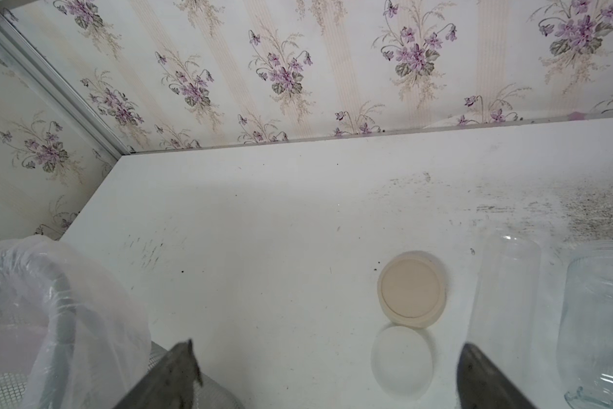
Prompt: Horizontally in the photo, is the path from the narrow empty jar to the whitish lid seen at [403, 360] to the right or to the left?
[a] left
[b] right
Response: [a] left

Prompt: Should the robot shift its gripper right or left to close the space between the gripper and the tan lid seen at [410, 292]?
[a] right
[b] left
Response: [a] right

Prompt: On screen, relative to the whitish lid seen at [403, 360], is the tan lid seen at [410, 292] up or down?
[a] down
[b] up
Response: [b] up

